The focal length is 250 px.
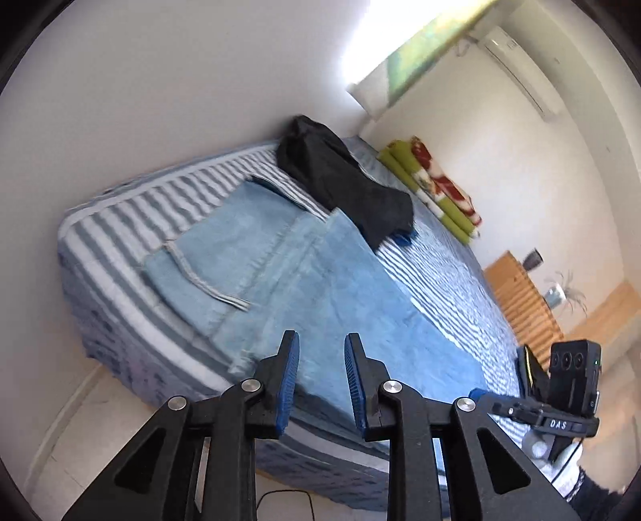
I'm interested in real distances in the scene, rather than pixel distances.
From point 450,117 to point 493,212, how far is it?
75.8 centimetres

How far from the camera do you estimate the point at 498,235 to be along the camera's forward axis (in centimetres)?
148.7

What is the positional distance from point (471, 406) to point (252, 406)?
70 millimetres

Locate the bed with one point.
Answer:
(120, 209)

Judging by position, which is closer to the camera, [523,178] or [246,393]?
[246,393]

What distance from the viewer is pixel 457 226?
1.442 meters

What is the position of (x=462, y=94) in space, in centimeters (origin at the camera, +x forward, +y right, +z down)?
(120.4, 101.0, -127.8)

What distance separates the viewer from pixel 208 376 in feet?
0.524

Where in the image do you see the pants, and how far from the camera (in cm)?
(281,277), 23.4 cm

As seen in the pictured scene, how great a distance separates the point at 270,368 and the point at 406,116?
191.8cm

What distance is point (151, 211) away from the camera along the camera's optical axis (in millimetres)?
214

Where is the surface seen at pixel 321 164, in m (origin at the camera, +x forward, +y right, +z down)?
(0.452, 0.005, -0.215)

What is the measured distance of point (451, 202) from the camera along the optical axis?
4.566ft

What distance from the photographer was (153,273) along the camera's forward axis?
16.9 centimetres

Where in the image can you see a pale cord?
(194, 278)

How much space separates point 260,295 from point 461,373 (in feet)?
1.098

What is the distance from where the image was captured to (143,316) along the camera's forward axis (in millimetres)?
155

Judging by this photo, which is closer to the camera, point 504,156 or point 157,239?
point 157,239

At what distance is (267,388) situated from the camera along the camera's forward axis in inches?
2.98

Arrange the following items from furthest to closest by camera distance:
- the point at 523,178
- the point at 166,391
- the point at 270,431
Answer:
1. the point at 523,178
2. the point at 166,391
3. the point at 270,431
